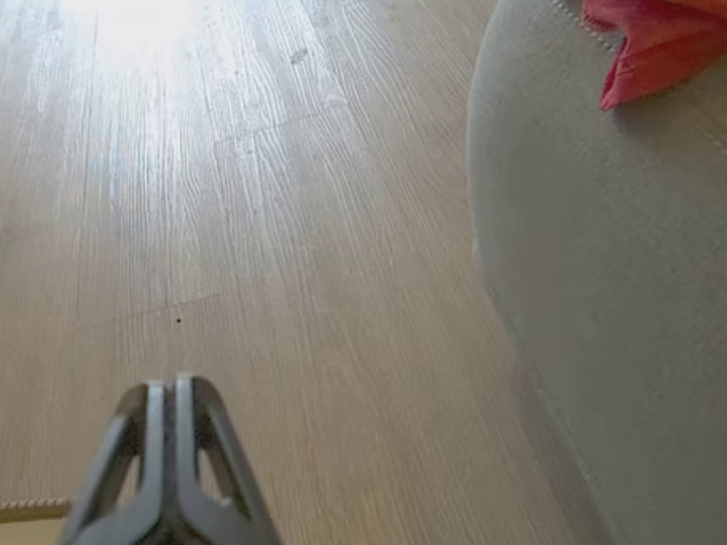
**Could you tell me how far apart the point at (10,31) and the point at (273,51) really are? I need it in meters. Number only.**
0.661

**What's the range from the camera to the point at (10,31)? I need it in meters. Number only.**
1.467

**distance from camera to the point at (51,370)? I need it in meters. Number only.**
0.751

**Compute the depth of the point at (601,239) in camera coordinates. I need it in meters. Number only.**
0.402

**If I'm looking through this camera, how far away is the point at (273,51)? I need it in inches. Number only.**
46.0

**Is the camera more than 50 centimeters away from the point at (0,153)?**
yes

